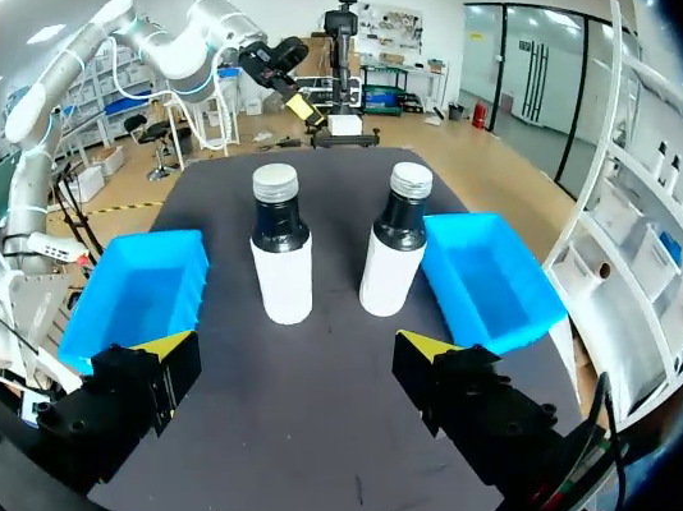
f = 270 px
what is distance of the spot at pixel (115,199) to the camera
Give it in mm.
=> 1795 millimeters
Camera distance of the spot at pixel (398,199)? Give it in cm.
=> 25.1 centimeters
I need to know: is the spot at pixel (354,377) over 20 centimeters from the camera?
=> Yes
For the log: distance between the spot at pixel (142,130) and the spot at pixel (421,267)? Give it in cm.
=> 297.9 centimeters
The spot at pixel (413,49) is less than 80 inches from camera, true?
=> No
